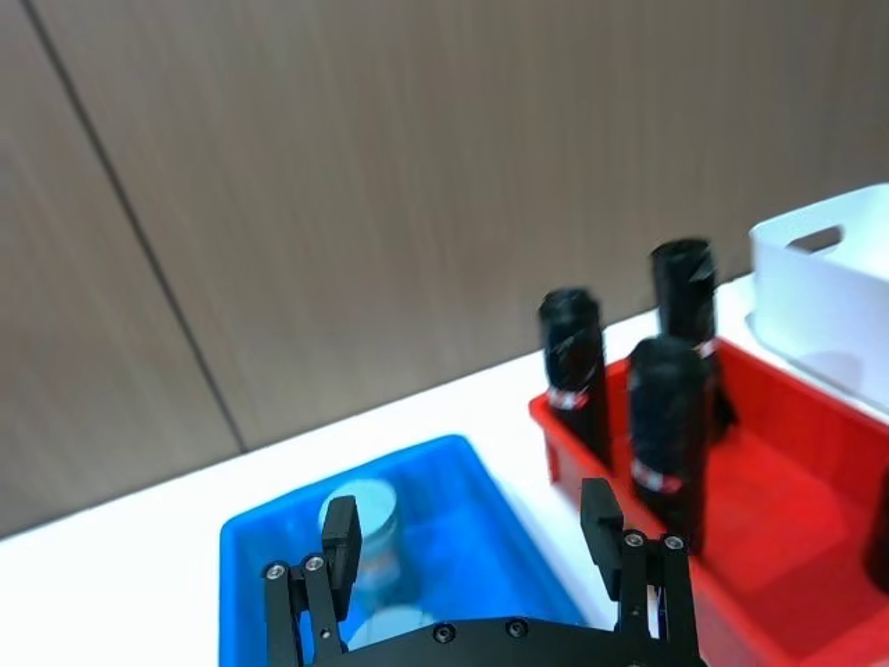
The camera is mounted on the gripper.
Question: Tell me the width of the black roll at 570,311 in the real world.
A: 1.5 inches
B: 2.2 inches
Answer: A: 1.5 inches

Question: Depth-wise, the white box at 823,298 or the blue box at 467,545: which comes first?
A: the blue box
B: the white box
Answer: A: the blue box

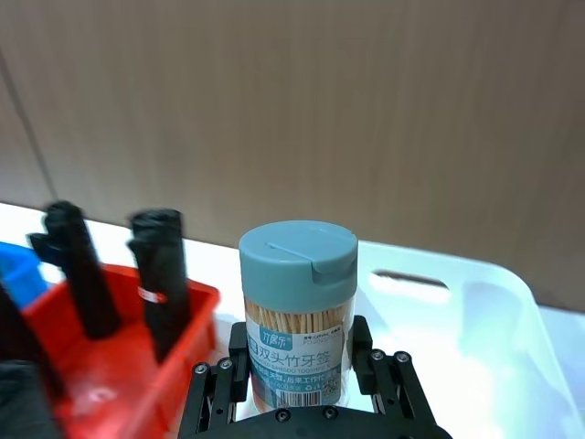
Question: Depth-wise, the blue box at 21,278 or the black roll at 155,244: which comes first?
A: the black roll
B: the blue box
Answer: A: the black roll

